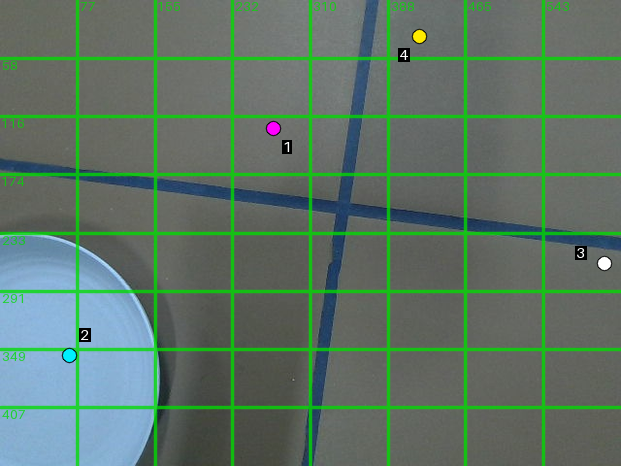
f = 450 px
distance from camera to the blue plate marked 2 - 376 millimetres
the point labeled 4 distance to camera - 371 millimetres
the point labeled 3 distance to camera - 349 millimetres
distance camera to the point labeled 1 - 376 millimetres
